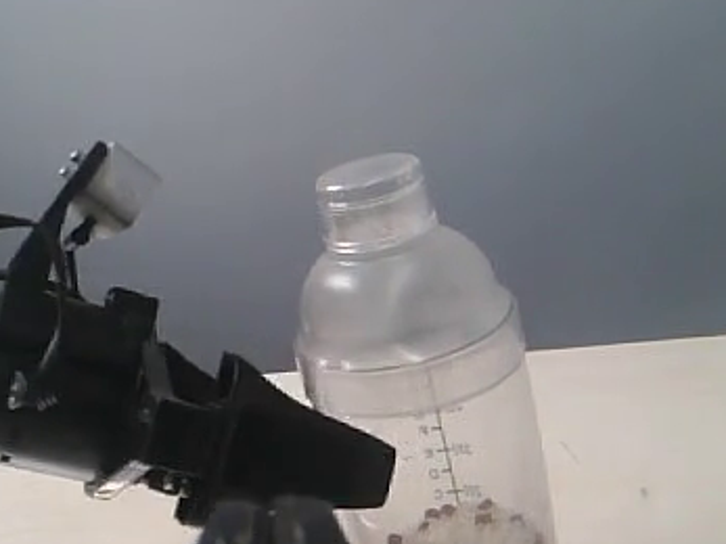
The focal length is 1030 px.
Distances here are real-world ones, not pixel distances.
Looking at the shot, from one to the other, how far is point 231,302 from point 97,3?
0.847 ft

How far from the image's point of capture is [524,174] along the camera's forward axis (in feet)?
2.491

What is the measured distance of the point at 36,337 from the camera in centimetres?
31.1

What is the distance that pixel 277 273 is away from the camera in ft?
2.728

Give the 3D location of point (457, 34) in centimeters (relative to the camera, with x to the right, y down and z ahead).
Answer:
(6.4, -16.4, 72.8)

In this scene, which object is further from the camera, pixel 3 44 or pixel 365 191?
pixel 3 44

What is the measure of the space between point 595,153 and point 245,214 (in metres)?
0.267

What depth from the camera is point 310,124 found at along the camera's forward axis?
773 millimetres

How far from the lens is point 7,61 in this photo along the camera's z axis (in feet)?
2.661

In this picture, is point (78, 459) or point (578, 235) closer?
point (78, 459)

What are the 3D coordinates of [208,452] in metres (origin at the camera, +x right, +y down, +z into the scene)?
(-0.047, 0.055, 0.311)

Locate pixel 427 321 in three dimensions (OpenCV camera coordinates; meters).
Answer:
(0.021, 0.016, 0.335)

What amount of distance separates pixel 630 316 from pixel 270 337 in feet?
0.937

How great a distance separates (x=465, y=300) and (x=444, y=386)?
0.029m

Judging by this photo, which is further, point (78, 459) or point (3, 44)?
point (3, 44)

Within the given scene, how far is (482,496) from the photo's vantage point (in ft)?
1.180

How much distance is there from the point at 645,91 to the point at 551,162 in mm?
78

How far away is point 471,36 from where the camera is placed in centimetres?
72.7

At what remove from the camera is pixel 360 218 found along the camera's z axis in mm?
343

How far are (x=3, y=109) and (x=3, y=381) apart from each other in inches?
22.68

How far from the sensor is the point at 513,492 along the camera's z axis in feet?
1.206
